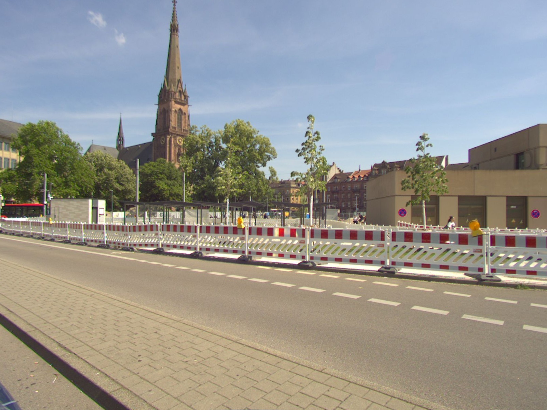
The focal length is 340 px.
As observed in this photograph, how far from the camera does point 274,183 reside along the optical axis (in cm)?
7150

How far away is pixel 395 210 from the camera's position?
23950mm

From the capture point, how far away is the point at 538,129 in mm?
23586

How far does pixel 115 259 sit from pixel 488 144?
29999 millimetres

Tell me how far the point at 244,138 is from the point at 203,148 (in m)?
9.92

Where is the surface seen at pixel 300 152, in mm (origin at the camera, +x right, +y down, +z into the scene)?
(1158, -2215, 15023)

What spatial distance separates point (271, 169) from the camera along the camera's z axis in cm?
7121

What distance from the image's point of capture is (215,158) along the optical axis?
6856cm

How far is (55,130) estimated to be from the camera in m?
72.1

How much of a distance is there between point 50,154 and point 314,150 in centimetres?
7049

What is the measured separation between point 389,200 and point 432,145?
872 centimetres

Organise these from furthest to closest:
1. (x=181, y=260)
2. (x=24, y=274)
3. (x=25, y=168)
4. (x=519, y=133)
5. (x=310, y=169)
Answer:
(x=25, y=168) > (x=519, y=133) > (x=310, y=169) > (x=181, y=260) > (x=24, y=274)

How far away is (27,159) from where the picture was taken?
7003cm

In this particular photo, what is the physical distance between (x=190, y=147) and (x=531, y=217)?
2340 inches

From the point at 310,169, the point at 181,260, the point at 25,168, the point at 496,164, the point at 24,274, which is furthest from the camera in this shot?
the point at 25,168

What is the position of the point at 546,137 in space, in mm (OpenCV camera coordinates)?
(17826, -4331, 23533)

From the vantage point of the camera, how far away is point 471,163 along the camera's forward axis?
3214 centimetres

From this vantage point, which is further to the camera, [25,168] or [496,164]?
[25,168]

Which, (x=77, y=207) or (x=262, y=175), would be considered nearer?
(x=77, y=207)

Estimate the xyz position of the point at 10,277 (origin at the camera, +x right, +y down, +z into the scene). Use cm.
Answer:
(-552, 149, 680)

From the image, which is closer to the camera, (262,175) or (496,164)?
(496,164)

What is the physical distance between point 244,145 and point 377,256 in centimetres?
5362

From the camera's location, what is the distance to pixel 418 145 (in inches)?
676
